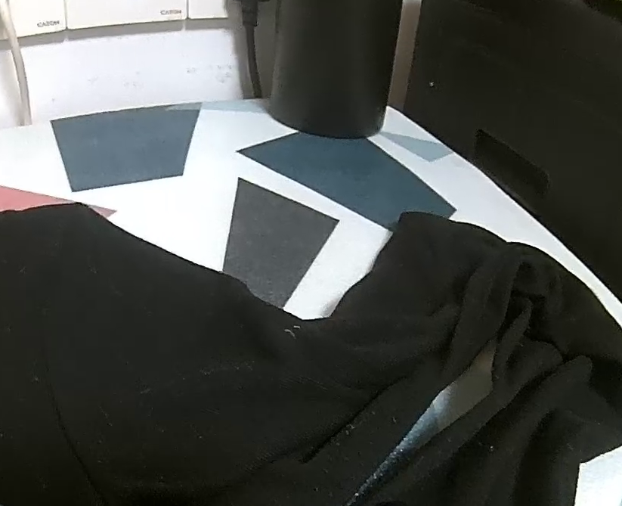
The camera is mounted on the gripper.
What's the difference between how far point column 412, row 121 is and how far point column 574, row 265 is from the camera?
14.1cm
Compute the depth of point column 93, row 80 in camera coordinates.
38.9cm
At what distance from the camera does point column 385, row 90 appear?
39.2cm
Depth of point column 351, row 221 from the viewer?
29.7cm
Camera-to-point column 357, row 177 range?
34.2cm
How far is point column 410, row 258 from where the picture was taken?
25.5cm
